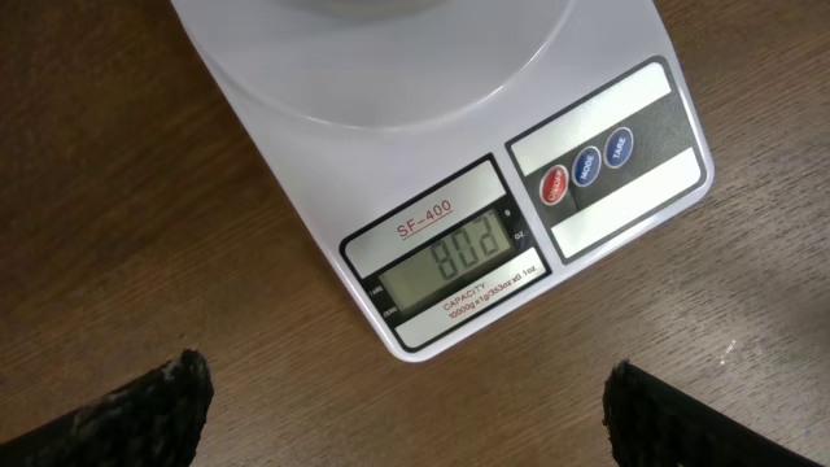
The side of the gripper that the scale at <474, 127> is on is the right.
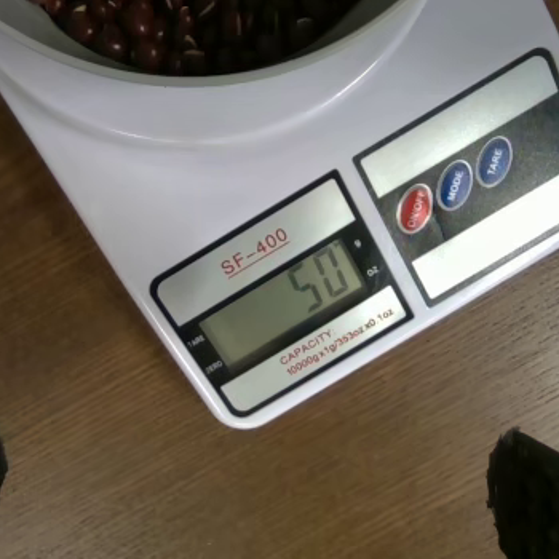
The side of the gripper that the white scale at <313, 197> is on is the right.
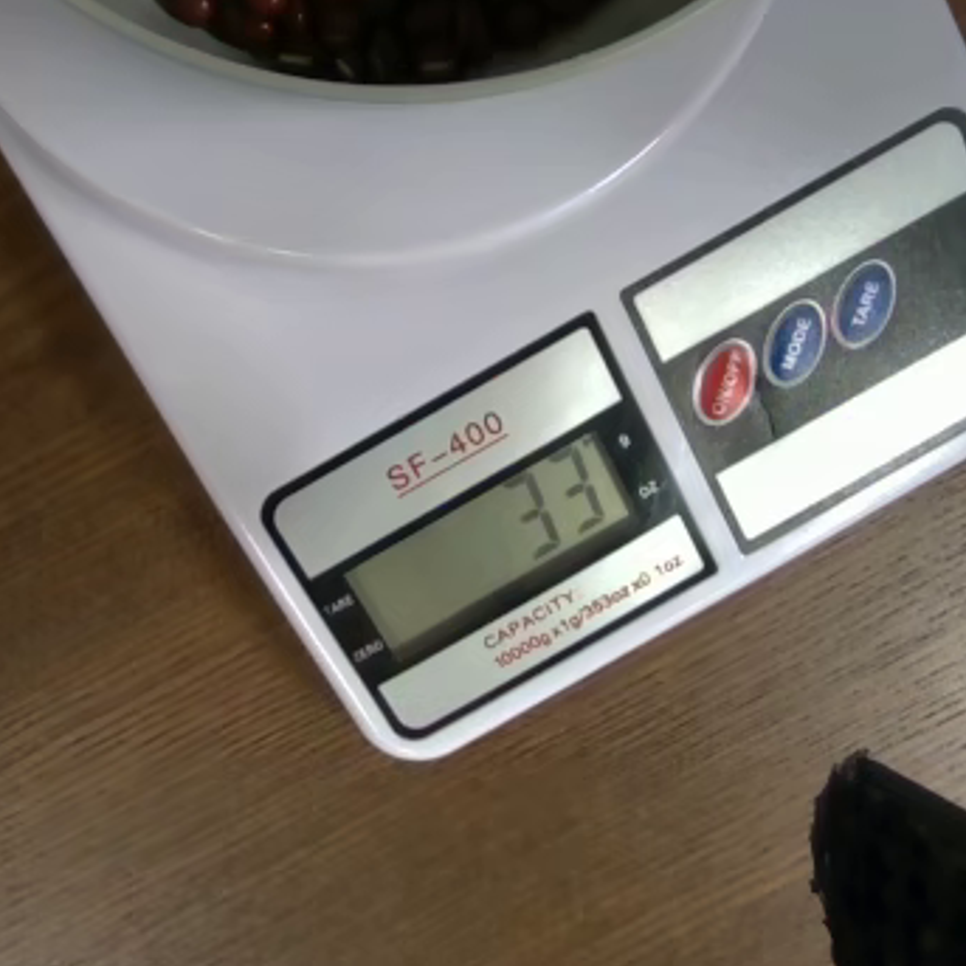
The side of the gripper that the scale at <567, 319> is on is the right.
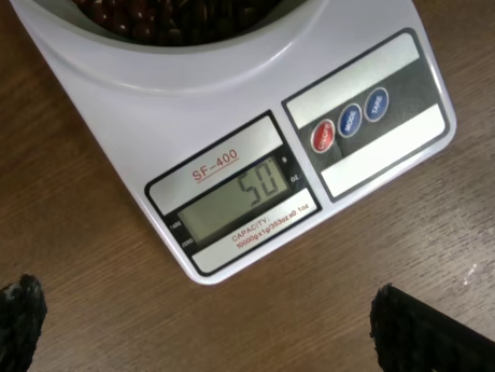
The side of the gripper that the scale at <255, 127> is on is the right.
